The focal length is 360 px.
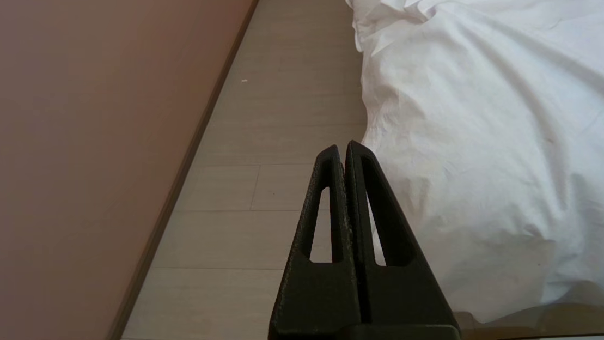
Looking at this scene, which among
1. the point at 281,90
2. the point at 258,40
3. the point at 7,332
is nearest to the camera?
the point at 7,332

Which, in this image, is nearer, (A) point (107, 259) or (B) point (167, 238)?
(A) point (107, 259)

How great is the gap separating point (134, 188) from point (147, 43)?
435 mm

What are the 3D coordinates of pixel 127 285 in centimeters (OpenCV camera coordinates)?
(-46.5, 30.8, 95.5)

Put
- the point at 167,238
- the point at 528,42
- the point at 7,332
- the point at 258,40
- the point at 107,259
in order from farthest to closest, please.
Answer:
the point at 258,40 → the point at 167,238 → the point at 107,259 → the point at 7,332 → the point at 528,42

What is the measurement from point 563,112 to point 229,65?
1.532 m

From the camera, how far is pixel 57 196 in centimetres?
74.8

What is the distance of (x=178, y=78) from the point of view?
125.5 centimetres

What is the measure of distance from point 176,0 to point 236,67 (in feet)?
1.639

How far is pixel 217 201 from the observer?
1169mm

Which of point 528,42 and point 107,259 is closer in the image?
point 528,42

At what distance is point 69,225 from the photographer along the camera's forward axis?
777 millimetres

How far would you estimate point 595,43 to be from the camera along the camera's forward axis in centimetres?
43.2

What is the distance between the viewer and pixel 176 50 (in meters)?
1.243

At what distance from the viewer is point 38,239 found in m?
0.704

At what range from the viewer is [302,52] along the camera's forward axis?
68.58 inches

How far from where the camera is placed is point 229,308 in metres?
0.935

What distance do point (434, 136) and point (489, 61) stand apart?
12.1 cm

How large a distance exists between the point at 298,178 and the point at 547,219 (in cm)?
83.5

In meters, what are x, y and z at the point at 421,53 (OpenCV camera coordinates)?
(0.166, -0.161, 0.484)

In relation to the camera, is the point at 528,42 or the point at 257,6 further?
the point at 257,6

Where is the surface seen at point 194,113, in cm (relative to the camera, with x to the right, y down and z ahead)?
(-40.6, -21.5, 136.7)

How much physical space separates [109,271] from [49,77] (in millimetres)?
470
